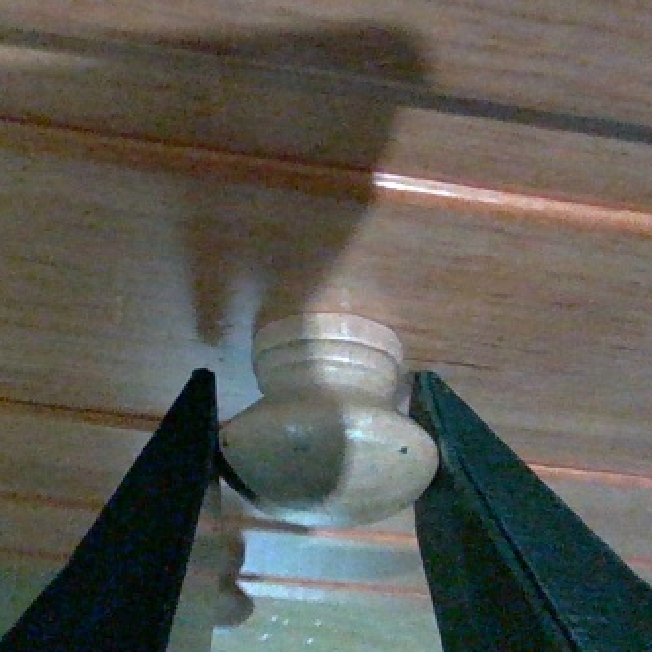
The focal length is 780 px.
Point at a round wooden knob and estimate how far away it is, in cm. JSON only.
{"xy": [324, 451], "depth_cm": 8.1}
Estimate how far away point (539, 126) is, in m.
0.067
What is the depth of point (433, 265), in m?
0.084
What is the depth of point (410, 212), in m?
0.077
